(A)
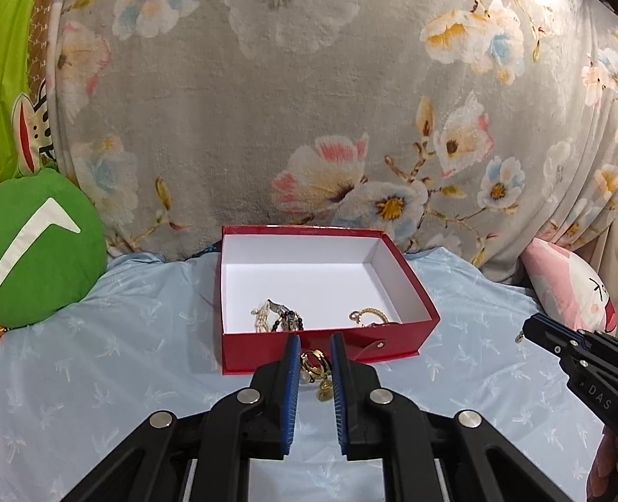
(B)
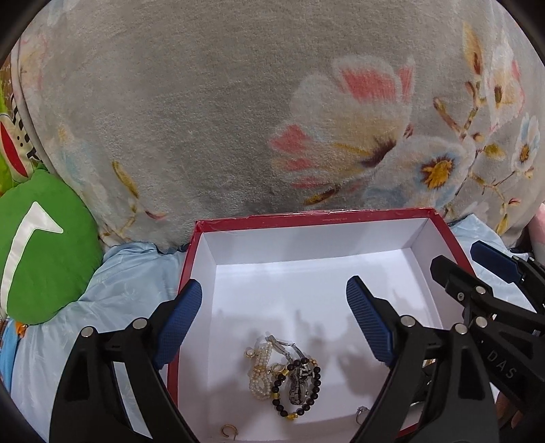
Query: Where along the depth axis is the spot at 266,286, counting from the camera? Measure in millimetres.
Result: 267mm
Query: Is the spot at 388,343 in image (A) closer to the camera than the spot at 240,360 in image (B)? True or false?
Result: False
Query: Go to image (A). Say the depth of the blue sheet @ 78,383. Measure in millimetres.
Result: 279mm
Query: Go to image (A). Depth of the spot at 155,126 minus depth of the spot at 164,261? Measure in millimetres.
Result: -173mm
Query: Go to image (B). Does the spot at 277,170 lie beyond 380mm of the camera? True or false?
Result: False
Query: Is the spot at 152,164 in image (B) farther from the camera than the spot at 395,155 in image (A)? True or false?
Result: False
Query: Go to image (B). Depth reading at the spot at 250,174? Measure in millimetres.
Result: 264mm
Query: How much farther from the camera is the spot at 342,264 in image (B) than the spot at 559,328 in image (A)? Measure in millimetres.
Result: 137mm
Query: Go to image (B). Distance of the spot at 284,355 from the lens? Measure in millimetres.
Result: 199mm
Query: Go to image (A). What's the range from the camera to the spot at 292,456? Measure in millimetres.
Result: 271mm
